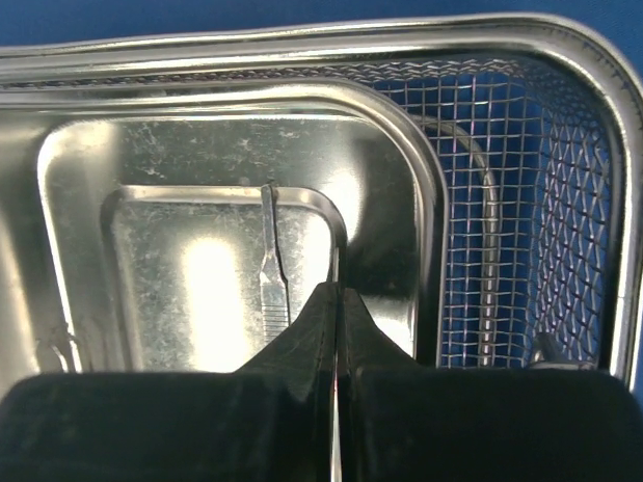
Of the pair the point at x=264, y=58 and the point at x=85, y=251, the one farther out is the point at x=85, y=251.
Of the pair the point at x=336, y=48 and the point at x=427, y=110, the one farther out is the point at x=427, y=110.
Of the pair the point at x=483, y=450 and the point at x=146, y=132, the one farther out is the point at x=146, y=132.
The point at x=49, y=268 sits 18.4 cm from the camera.
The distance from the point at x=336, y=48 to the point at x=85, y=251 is 14.5 cm.
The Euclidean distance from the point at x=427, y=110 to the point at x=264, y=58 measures 7.1 cm.
